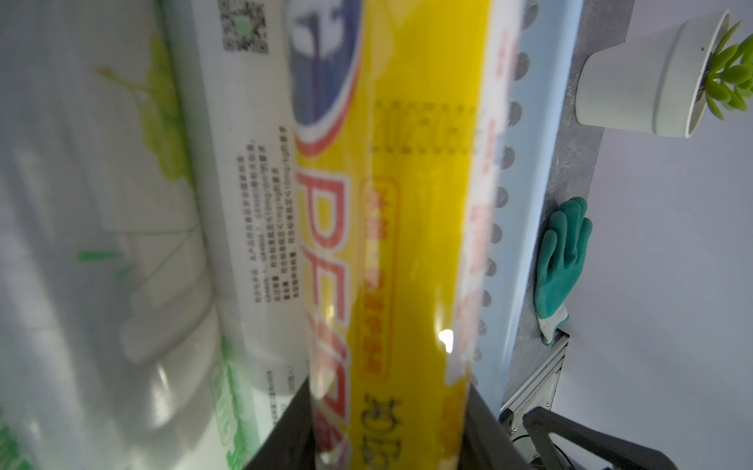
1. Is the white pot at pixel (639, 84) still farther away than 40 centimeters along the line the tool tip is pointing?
No
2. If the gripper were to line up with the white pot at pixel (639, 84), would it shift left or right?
Right, I think.
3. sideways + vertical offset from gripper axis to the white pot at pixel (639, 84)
The gripper should go 23.2 centimeters right and 9.2 centimeters up.
